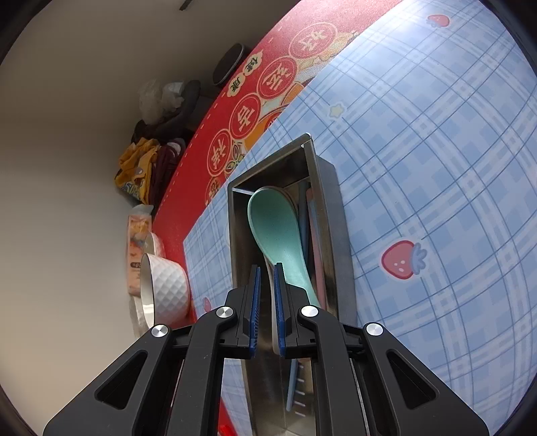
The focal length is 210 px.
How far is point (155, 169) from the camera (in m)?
0.62
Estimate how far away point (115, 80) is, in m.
0.64
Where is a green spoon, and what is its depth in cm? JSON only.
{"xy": [271, 215], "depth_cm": 16.3}
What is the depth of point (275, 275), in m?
0.11
